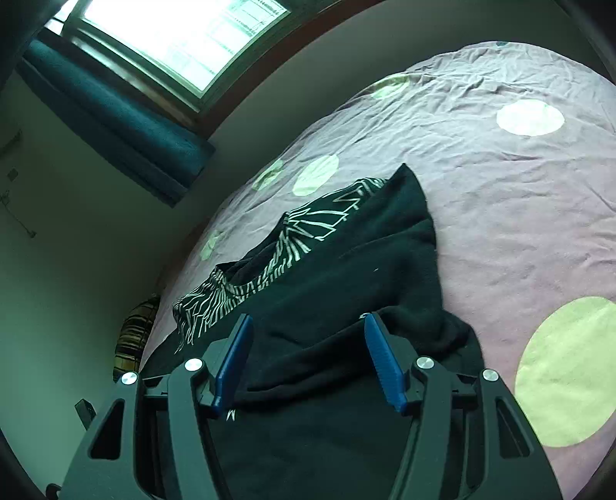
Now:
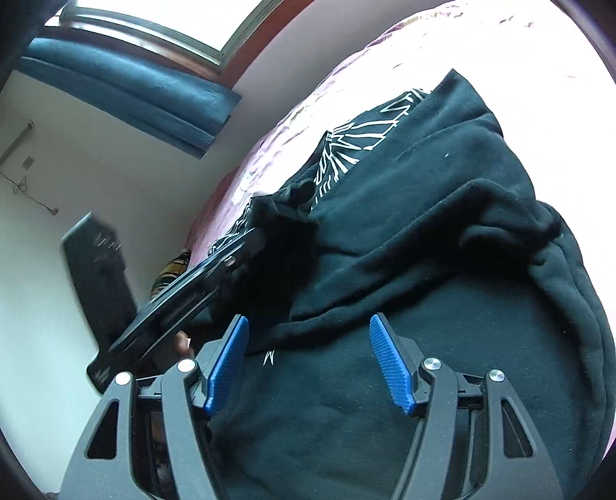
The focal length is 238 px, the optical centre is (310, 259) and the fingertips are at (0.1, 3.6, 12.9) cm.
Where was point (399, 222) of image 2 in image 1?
[331, 325]
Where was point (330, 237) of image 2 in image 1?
[279, 323]
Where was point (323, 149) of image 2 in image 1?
[280, 231]
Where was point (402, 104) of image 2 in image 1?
[353, 195]
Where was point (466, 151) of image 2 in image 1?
[392, 269]
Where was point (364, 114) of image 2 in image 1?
[319, 200]
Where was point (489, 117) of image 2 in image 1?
[424, 225]
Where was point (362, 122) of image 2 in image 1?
[317, 209]
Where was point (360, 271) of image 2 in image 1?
[299, 361]
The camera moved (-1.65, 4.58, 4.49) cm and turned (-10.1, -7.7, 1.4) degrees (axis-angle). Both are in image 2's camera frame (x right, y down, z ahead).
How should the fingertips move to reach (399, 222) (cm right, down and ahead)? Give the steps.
Match in image 1: (331, 325)
Lens distortion: too large to triangulate
Depth ≈ 15.6 cm
Right of the camera ≈ 6.1 cm
Down from the camera ≈ -2.6 cm
From the fingertips = (right, down, depth) − fingertips = (6.1, -2.6, 15.6) − (0.1, 3.6, 12.9) = (6.0, -6.2, 2.7) cm
Would closing now pinch that exact spot? no
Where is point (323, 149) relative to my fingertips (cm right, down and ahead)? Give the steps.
Match in image 1: (280, 231)
Lens distortion: too large to triangulate
Depth ≈ 29.3 cm
Right of the camera ≈ 1.6 cm
Down from the camera ≈ -14.6 cm
From the fingertips = (right, down, depth) − fingertips = (1.6, -14.6, 29.3) − (0.1, 3.6, 12.9) = (1.5, -18.2, 16.4) cm
Would closing now pinch that exact spot? no
